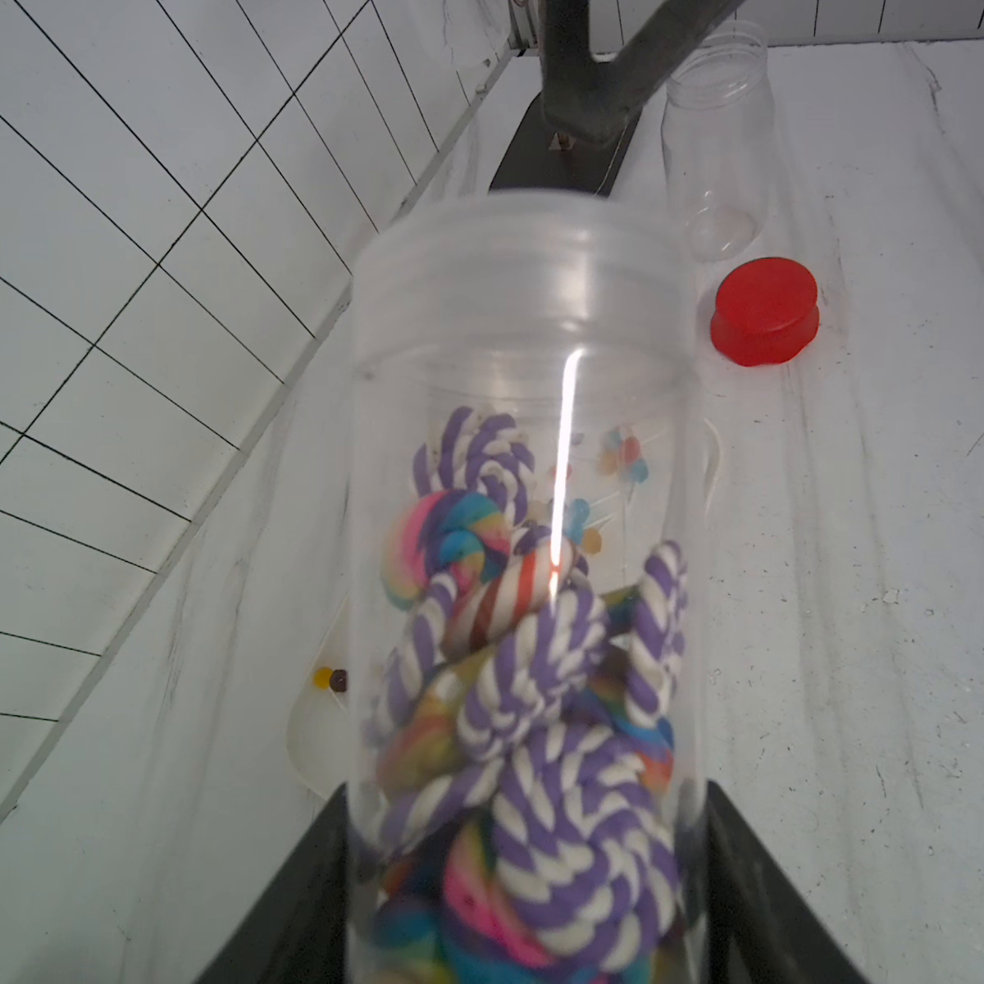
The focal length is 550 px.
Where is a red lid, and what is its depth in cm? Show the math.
Location: (768, 316)
Edges: (763, 259), (766, 363)
Apparent size = sqrt((766 - 763)^2 + (363 - 259)^2) = 104 px
Actual size ≈ 6.7 cm
Depth = focal length * actual size / apparent size = 550 * 6.7 / 104 = 35.4 cm
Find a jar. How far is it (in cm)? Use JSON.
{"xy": [528, 603], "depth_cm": 6.3}
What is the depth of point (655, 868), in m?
0.06
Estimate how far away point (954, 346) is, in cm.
35.0
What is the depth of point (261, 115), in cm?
47.5
